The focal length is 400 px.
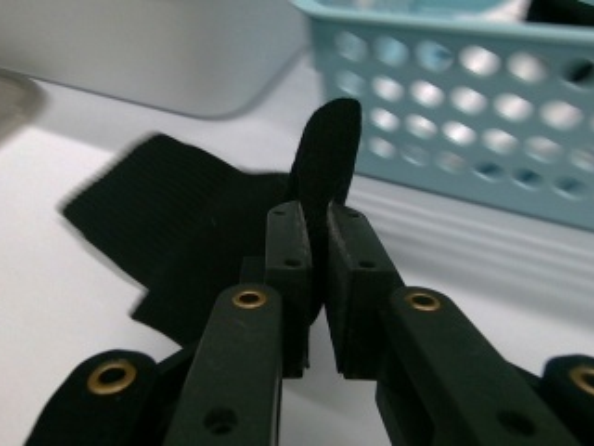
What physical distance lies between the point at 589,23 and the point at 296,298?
0.234 metres

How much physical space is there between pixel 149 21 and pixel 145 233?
107mm

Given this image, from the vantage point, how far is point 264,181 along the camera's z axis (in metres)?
0.204

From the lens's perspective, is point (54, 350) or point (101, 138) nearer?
point (54, 350)

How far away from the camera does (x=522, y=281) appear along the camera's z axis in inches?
6.40

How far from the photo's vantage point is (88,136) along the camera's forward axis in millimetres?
245

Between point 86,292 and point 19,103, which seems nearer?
point 86,292

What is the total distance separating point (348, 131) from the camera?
13.8 cm

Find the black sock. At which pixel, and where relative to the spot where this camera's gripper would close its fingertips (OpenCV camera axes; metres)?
(166, 214), offset (-0.067, -0.011, 0.079)

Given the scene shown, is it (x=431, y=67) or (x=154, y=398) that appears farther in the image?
(x=431, y=67)

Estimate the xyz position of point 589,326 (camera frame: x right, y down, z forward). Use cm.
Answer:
(10.6, 3.7, 15.0)

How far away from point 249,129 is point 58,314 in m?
0.139

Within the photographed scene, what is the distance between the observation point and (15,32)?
258 mm

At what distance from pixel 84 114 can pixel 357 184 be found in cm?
18.9

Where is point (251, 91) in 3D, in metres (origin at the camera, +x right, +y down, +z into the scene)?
(-0.028, -0.079, 0.241)

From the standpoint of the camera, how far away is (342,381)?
14.3cm

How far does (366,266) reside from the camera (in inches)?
3.13

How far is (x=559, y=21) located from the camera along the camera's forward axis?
0.220m
